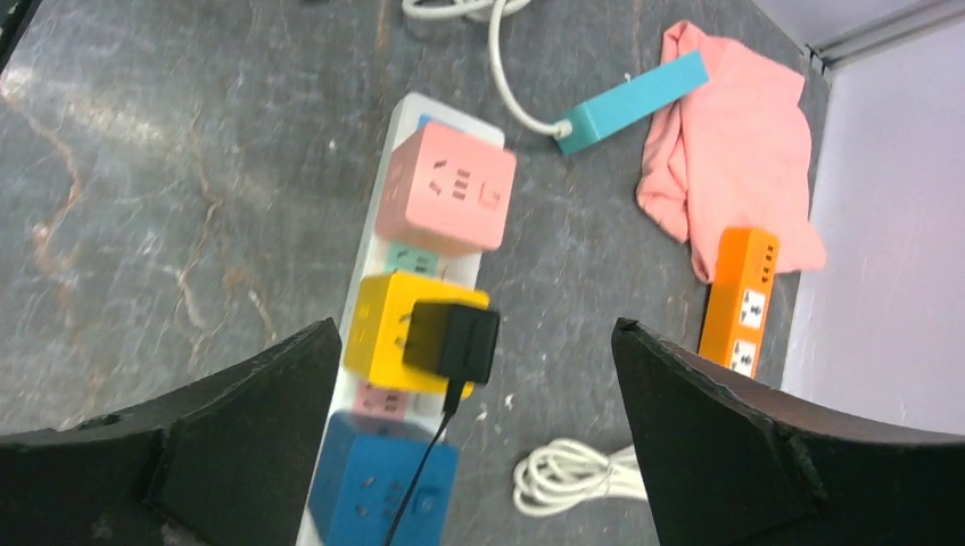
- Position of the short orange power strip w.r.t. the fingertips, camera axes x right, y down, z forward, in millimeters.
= (243, 25, 313)
